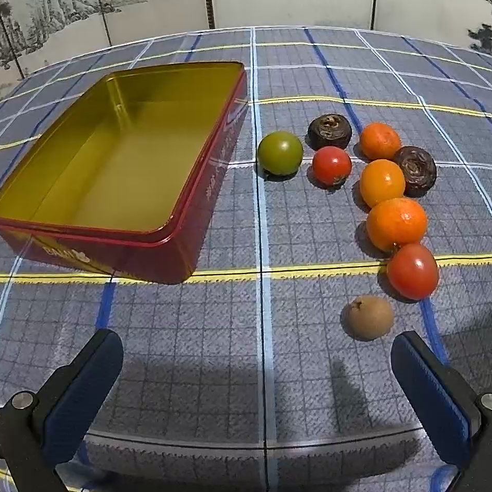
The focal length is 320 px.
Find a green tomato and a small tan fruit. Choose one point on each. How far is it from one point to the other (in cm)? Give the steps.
Green tomato: at (278, 150), depth ≈ 23.2 cm
Small tan fruit: at (371, 317), depth ≈ 15.6 cm
Gap across the image ≈ 11.5 cm
Depth gap = 23.2 - 15.6 = 7.6 cm
Straight-line distance = √(gap across the image² + depth gap²) = √(11.5² + 7.6²) = 13.8 cm
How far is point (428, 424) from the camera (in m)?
0.073
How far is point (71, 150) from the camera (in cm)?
27.9
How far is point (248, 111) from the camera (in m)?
0.322
